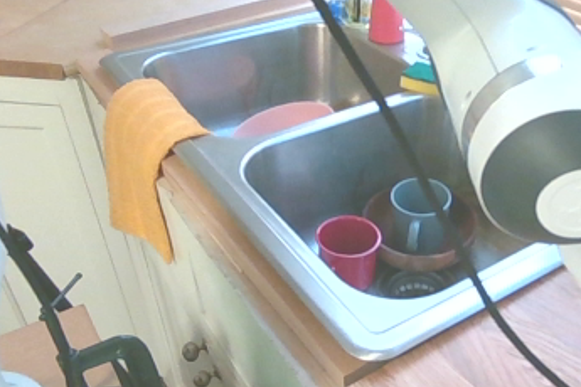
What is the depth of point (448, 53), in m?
0.41
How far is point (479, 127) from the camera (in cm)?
35.0
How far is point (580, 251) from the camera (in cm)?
51.1
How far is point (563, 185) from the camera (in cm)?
32.4
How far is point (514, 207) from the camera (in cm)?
33.7
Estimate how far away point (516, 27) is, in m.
0.38
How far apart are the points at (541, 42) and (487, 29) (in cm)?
4.1
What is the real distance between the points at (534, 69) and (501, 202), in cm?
7.1
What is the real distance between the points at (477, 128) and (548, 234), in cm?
6.6
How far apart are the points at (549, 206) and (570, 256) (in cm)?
21.2
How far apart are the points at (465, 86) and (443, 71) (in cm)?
3.9
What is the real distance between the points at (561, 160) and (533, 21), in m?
0.11
